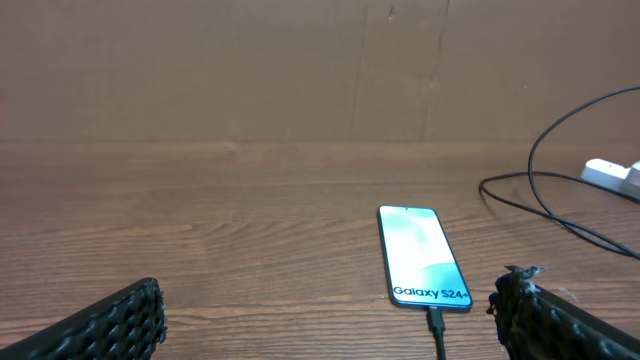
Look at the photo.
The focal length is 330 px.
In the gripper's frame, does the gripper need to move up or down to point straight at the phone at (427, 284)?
down
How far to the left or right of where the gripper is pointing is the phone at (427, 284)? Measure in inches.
right by 4.1
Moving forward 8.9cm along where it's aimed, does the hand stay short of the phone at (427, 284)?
Yep.
